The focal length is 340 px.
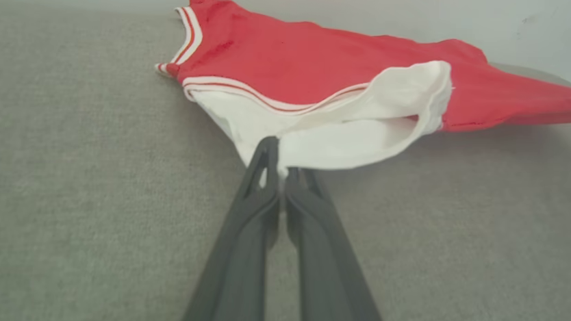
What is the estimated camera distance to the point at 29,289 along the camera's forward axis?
15.3 centimetres

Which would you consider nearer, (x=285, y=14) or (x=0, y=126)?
(x=0, y=126)

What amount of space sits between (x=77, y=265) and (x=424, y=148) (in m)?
0.254

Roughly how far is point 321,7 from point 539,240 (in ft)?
1.484

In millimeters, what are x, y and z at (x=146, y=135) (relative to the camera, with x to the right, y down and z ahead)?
(-89, -16, 218)

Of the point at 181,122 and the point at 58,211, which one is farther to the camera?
the point at 181,122

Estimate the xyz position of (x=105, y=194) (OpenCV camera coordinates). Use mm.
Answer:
(-98, 18, 188)

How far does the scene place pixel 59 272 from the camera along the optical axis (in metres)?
0.160

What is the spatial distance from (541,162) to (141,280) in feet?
1.195

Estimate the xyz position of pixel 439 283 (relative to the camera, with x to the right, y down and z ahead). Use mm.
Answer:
(94, 75, 211)

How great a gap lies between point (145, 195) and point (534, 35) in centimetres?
90.2

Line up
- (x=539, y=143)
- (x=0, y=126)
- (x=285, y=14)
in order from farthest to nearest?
(x=285, y=14) → (x=539, y=143) → (x=0, y=126)

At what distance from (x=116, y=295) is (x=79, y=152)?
0.286ft

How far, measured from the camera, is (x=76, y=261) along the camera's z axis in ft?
0.540

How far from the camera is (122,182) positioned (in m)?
0.194

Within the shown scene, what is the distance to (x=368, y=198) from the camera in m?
0.235

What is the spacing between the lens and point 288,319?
0.175 m

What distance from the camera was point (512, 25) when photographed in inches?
26.91

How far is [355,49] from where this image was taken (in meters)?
0.371

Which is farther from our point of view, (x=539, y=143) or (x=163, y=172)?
(x=539, y=143)

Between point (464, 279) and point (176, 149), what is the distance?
201 mm

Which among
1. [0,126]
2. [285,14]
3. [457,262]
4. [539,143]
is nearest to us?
[0,126]

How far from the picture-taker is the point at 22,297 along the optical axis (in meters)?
0.151
